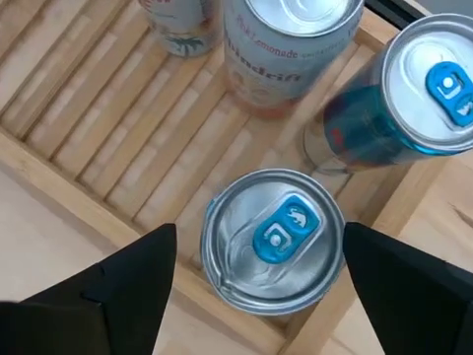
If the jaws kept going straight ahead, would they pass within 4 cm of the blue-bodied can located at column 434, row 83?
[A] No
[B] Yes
[A] No
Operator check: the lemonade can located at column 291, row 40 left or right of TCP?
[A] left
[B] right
[B] right
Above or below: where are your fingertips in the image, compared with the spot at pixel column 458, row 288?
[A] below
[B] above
[B] above
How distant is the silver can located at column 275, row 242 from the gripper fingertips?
0.6 cm.
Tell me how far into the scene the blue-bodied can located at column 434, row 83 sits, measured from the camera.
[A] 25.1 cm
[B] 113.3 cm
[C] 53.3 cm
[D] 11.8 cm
[D] 11.8 cm
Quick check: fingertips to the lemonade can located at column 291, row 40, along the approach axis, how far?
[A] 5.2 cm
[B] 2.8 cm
[A] 5.2 cm
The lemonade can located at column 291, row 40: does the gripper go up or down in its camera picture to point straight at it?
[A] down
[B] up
[B] up
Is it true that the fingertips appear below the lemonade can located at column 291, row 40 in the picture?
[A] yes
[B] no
[A] yes
